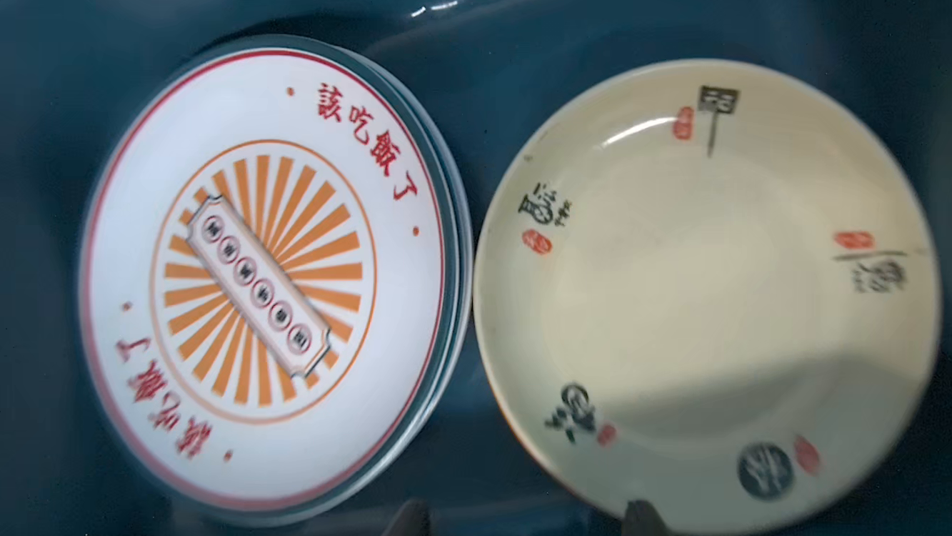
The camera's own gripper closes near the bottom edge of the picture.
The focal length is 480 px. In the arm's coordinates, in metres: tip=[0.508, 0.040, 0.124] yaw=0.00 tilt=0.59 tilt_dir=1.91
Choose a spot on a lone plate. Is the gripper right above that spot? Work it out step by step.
Lone plate: pixel (700, 295)
Where the gripper would land: (572, 415)
Error right in the picture ~ 0.048 m
Error up in the picture ~ 0.042 m
Picture right, in the arm's axes = (cos(yaw), sin(yaw)) = (cos(0.00), sin(0.00)) = (1.000, 0.000)
Picture up, in the arm's axes = (-sin(yaw), cos(yaw)) = (0.000, 1.000)
Move = error right * picture right + error up * picture up = 0.048 * (1.000, 0.000) + 0.042 * (0.000, 1.000) = (0.048, 0.042) m
Target = tip + move = (0.508, 0.040) + (0.048, 0.042) = (0.556, 0.082) m
Distance to move = sqrt(0.048**2 + 0.042**2) = 0.064 m
Lined up (within 0.02 m)? 0.064 >= 0.02, so no
